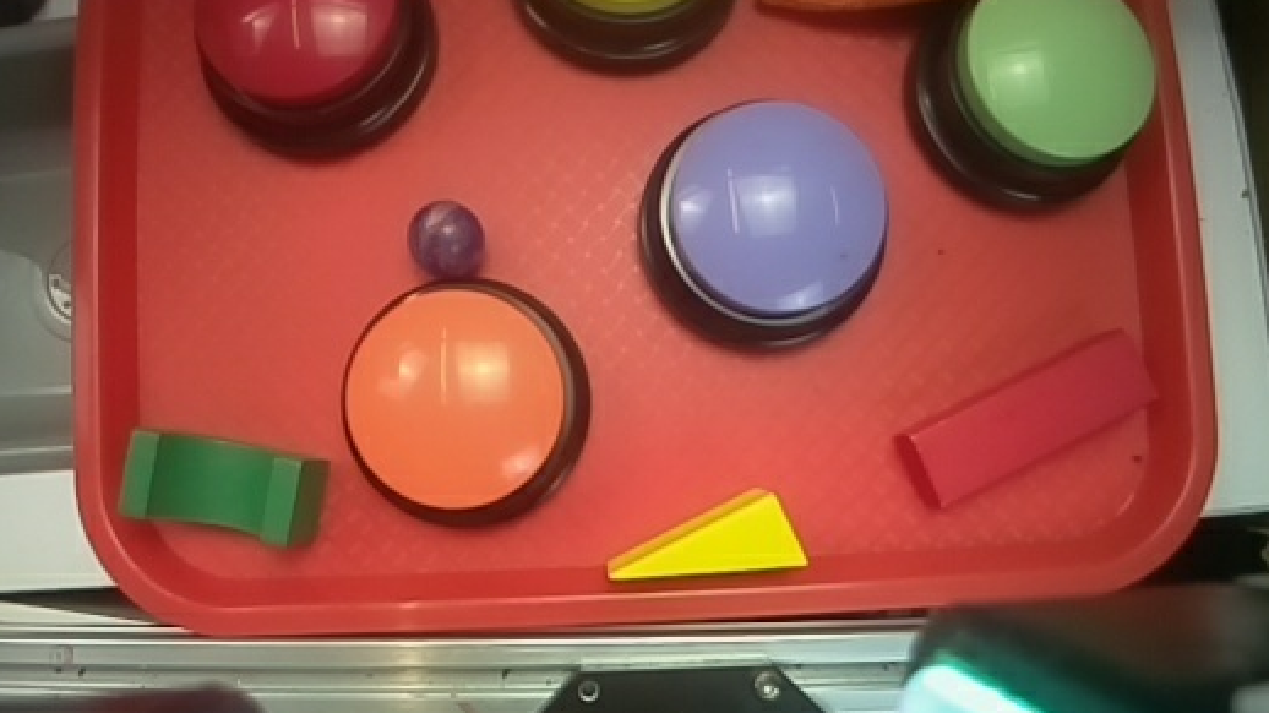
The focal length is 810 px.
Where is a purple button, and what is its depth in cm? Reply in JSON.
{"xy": [772, 216], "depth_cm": 26.0}
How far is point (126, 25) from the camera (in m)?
0.288
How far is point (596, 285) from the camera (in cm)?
29.0
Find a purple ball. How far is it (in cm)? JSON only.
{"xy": [442, 231], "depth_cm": 26.7}
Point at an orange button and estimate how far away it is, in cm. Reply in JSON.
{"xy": [464, 400], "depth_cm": 25.7}
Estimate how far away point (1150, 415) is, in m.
0.295
